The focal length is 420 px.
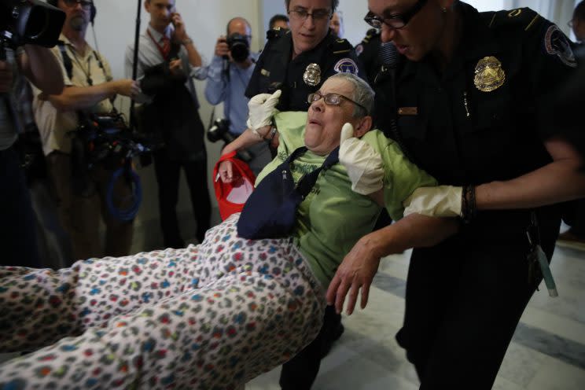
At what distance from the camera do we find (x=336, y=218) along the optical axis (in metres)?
1.19

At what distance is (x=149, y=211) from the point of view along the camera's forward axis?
327 cm

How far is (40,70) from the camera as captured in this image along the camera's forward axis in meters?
1.66

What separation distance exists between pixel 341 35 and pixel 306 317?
8.21 feet

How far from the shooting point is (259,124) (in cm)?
153

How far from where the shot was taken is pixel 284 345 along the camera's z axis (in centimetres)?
114

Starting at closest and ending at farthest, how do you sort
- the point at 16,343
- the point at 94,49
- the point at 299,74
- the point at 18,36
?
the point at 16,343 < the point at 18,36 < the point at 299,74 < the point at 94,49

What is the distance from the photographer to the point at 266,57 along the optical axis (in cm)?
182

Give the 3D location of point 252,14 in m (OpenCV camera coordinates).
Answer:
(-0.34, -1.53, 3.60)

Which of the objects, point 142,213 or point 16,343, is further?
point 142,213

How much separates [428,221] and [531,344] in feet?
4.49

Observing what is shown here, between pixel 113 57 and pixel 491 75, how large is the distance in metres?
2.68

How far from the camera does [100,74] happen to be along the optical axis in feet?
7.89

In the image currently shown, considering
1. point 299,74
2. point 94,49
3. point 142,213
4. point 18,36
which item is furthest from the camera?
point 142,213

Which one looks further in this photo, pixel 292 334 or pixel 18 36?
pixel 18 36

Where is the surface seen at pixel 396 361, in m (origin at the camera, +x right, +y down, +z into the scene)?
(0.46, 0.73, 1.86)

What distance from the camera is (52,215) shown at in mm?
2484

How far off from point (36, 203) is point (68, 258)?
41cm

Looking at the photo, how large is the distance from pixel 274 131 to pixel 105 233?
1.73 m

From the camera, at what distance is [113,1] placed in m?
2.91

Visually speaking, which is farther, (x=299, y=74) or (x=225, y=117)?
(x=225, y=117)

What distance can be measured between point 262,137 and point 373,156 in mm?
592

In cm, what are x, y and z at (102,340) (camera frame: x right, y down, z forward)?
(-40, 31, 89)
